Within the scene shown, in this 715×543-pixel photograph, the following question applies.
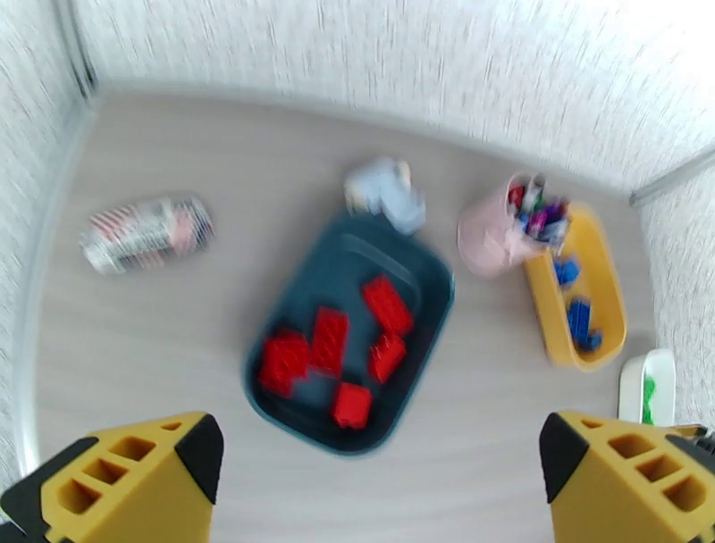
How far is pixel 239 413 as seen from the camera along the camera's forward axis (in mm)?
366

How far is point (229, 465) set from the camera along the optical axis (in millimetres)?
344

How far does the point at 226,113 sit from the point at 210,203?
0.460ft

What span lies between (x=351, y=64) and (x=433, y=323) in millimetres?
355

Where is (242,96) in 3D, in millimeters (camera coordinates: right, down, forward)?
(-181, -241, 477)

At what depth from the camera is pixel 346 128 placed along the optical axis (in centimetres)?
51.8

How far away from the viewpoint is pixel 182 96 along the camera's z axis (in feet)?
1.462

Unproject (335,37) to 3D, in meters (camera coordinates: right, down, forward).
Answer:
(-0.042, -0.289, 0.413)

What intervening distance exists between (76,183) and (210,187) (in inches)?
7.79

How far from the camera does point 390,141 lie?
21.11 inches

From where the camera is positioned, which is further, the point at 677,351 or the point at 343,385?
the point at 677,351

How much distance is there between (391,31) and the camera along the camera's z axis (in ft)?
1.335

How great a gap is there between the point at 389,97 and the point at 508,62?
0.618 feet

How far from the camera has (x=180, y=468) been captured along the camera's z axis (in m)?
0.069

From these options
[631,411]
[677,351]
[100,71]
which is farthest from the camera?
[677,351]

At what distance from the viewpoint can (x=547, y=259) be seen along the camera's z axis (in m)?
0.477

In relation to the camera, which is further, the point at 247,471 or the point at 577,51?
the point at 577,51
